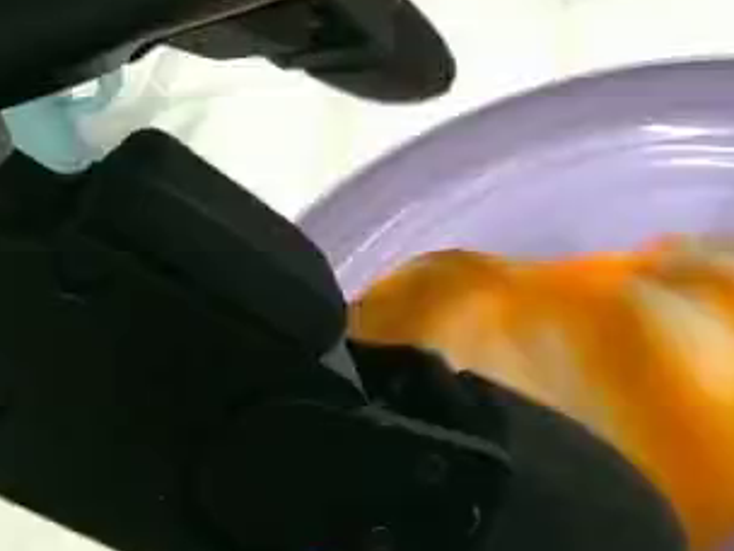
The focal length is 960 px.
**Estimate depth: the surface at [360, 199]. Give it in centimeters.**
Roughly 26cm

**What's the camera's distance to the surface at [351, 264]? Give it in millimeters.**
Roughly 256mm

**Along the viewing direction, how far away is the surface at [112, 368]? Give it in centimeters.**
Roughly 9cm

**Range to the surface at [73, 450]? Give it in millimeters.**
Roughly 94mm

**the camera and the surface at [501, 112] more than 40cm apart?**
No

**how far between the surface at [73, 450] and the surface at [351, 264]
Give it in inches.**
Roughly 6in

